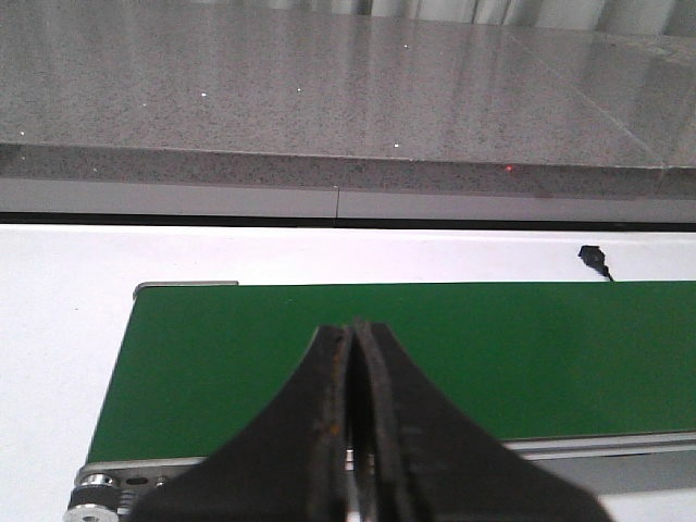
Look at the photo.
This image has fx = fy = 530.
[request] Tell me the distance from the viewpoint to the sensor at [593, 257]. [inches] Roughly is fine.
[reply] 24 inches
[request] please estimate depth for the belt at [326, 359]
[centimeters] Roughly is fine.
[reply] 10 centimeters
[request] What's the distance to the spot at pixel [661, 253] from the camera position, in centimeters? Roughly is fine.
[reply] 64 centimeters
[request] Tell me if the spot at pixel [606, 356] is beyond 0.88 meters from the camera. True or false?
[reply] False
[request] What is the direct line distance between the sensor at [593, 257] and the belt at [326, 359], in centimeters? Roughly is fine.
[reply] 58 centimeters
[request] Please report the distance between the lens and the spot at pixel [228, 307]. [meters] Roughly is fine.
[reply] 0.41 meters
